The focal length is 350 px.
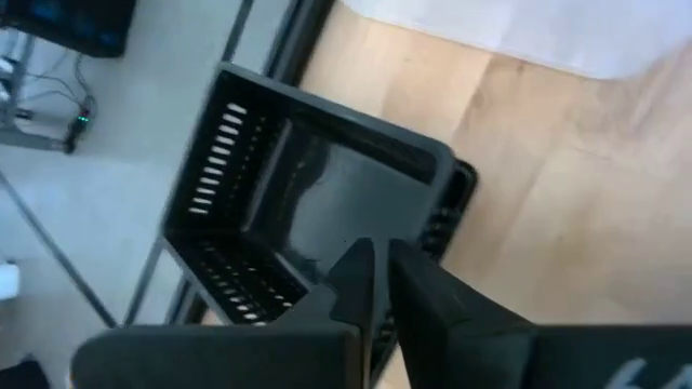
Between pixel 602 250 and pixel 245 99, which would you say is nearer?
pixel 602 250

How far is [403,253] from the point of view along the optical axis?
0.311 ft

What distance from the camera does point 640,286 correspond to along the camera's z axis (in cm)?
14.8

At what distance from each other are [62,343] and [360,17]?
2513 mm

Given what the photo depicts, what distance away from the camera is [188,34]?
5.126 ft

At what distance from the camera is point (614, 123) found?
15.6 centimetres

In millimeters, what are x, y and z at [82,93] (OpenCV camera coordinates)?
(-1496, -584, 1950)

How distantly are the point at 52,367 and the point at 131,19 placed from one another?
196.0 centimetres

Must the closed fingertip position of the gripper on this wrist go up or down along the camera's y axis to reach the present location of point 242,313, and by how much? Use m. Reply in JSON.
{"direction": "down", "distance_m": 0.040}

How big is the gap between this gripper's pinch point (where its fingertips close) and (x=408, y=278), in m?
0.029

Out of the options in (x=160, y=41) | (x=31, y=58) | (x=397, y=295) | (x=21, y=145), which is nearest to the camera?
(x=397, y=295)

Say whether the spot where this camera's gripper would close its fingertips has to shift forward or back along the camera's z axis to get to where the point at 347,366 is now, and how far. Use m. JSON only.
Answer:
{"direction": "back", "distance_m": 0.072}

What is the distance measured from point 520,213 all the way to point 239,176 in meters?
0.171

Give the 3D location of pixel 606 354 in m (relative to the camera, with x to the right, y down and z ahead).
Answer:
(0.026, 0.016, 0.036)

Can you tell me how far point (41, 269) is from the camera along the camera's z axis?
2.086m

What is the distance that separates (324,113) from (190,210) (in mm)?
111

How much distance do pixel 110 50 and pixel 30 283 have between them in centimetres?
153.7

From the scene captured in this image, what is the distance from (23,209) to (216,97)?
2897 millimetres

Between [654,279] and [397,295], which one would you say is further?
[654,279]

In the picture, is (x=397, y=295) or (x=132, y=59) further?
(x=132, y=59)

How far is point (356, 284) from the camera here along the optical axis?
0.074m

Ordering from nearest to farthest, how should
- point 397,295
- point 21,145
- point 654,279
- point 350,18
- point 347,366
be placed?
point 347,366 < point 397,295 < point 654,279 < point 350,18 < point 21,145

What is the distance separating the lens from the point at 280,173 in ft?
0.786

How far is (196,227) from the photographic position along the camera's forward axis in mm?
225

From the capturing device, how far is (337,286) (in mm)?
73

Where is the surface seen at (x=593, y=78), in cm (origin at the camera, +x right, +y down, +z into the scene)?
(11.3, -5.5, 16.0)

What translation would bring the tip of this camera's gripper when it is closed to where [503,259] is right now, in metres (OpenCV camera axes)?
(0.067, 0.012, 0.064)
